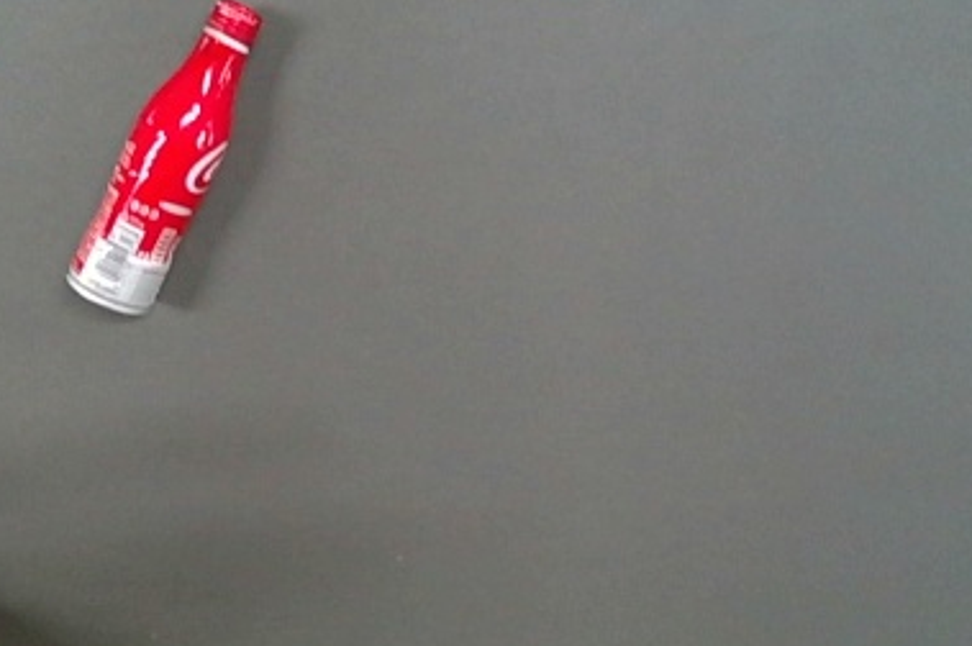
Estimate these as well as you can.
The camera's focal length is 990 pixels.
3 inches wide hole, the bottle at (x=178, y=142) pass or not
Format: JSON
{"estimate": true}
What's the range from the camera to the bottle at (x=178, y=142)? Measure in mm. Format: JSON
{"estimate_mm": 551}
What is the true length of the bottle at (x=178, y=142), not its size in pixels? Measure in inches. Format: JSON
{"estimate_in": 7.4}
